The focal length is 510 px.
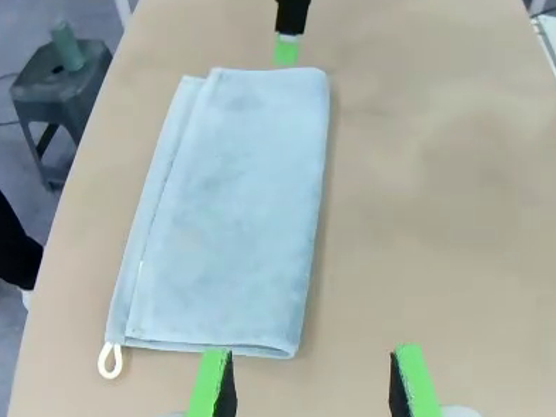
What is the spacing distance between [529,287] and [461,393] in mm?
131

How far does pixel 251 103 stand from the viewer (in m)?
0.594

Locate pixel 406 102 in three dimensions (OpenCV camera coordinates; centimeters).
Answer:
(15.2, -12.8, 59.1)

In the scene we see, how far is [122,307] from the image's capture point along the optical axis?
0.463 m

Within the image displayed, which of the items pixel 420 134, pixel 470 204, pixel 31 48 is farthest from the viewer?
pixel 31 48

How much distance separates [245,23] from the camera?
0.687 metres

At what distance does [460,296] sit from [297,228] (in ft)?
0.554

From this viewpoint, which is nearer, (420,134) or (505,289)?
(505,289)

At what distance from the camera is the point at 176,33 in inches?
26.92

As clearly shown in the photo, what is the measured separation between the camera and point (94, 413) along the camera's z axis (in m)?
0.409

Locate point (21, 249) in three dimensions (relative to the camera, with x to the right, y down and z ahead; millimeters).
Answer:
(-669, 98, 1226)

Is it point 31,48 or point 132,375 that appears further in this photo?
point 31,48

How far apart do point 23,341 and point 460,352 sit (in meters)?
0.413

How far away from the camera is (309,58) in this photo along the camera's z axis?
0.639m

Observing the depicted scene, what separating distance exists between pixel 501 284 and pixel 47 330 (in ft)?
1.446

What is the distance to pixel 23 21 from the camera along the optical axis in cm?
225.9

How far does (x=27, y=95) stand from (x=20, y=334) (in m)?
0.697

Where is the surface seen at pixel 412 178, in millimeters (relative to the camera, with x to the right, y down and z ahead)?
(141, -32, 530)

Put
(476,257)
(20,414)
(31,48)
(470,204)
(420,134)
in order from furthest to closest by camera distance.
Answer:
(31,48)
(420,134)
(470,204)
(476,257)
(20,414)

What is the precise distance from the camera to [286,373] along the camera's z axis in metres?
0.424

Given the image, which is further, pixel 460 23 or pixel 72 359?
pixel 460 23

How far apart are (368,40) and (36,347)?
543 millimetres

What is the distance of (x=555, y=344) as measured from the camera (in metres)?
0.422
